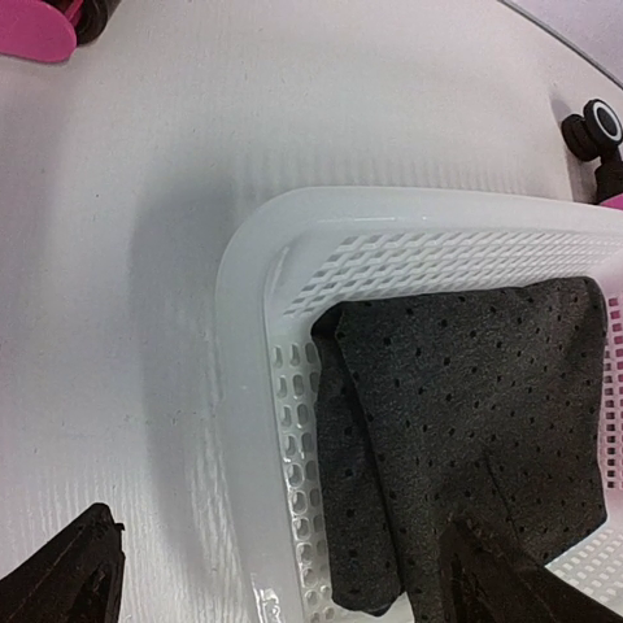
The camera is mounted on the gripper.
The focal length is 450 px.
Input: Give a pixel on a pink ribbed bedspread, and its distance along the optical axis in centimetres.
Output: Not in view
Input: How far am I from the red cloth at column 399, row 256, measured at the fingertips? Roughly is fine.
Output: Not in frame
Input: Say whether the dark dotted cloth at column 479, row 404 is less than 12 centimetres from the pincer tips.
Output: No
